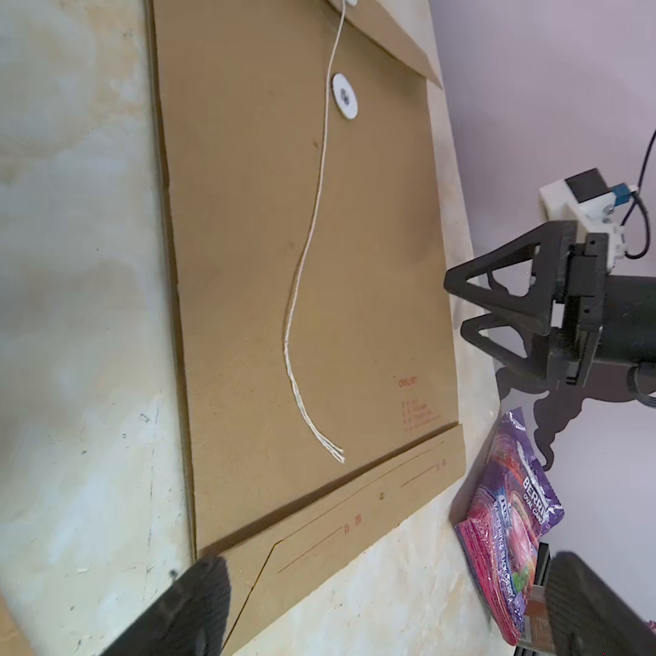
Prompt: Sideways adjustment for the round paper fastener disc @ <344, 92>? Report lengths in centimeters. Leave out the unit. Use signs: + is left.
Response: 2.3

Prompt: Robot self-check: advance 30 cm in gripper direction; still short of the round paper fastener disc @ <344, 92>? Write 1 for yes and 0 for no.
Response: 0

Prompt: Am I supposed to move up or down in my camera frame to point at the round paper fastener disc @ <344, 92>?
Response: up

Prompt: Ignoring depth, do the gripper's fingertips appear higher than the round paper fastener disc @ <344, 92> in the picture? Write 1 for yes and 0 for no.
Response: 0

